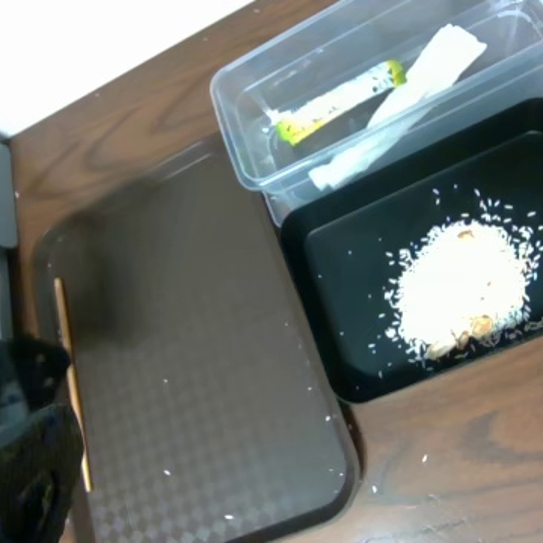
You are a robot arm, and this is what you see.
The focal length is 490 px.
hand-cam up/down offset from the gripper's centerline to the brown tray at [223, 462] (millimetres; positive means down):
286
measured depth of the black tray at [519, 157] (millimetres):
443
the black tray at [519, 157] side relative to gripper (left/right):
right
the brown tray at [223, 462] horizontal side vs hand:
left
